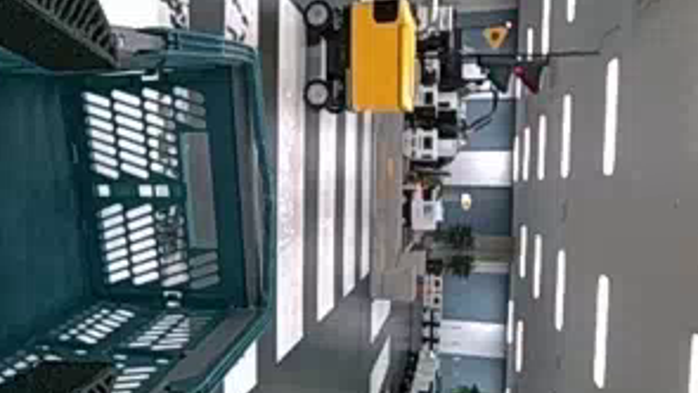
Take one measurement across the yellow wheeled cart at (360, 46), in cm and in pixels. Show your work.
Real size ≈ 69.4 cm
Edge pixels: (359, 4), (362, 111)
Size in pixels = sqrt((362 - 359)^2 + (111 - 4)^2) = 107 px
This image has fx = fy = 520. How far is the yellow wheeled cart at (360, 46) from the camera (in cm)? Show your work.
Distance = focal length * real size / size in pixels = 520 * 69.4 / 107 = 337.3 cm
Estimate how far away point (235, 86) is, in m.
0.357
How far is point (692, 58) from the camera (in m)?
3.777
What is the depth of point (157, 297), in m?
0.403
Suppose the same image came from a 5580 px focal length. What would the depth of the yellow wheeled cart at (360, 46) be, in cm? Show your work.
Distance = focal length * real size / size in pixels = 5580 * 69.4 / 107 = 3619.2 cm
